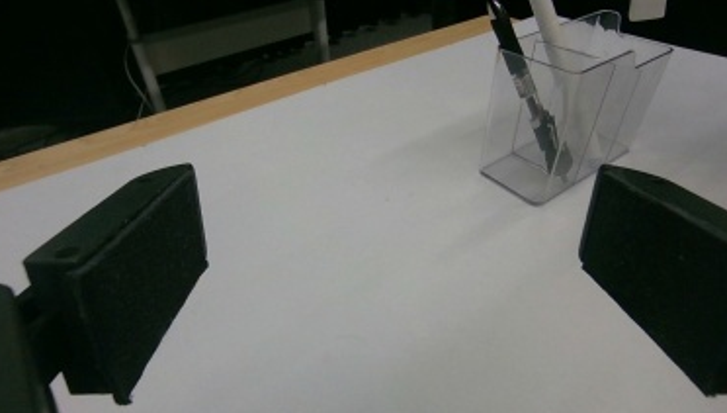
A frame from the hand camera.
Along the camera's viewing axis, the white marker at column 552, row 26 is 293 mm out.
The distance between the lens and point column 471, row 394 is 206 mm.
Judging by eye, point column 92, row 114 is 1702 mm from the camera.
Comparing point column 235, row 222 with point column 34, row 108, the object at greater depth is point column 34, row 108.
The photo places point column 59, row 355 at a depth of 63 mm.
